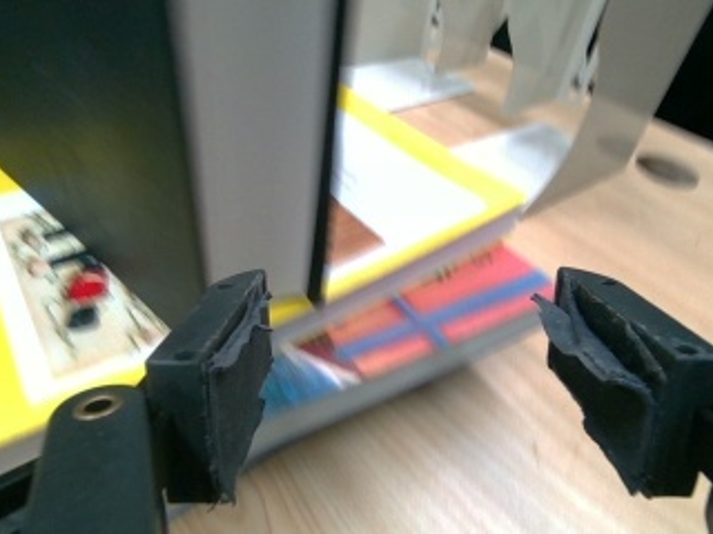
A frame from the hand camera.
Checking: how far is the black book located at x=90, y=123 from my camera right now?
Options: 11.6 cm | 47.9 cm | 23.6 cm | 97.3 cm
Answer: 11.6 cm
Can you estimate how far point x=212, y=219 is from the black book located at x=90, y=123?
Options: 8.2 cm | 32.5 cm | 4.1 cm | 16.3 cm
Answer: 4.1 cm
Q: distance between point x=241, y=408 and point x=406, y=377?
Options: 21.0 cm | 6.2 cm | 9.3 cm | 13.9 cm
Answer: 9.3 cm
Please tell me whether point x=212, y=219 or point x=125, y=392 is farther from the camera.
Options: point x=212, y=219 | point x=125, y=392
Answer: point x=212, y=219
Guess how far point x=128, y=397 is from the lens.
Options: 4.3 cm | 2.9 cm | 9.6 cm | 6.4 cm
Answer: 6.4 cm
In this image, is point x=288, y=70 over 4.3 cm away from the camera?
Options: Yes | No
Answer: Yes
